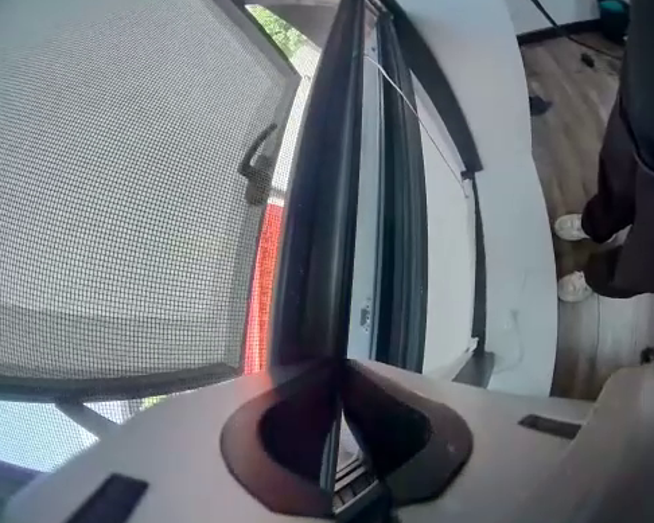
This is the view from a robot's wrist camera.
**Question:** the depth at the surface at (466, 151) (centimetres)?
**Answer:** 72.5

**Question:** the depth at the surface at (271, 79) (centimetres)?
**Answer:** 44.2

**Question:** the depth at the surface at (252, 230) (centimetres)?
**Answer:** 40.0

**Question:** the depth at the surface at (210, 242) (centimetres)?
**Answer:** 35.2

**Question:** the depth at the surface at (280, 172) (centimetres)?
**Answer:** 44.5

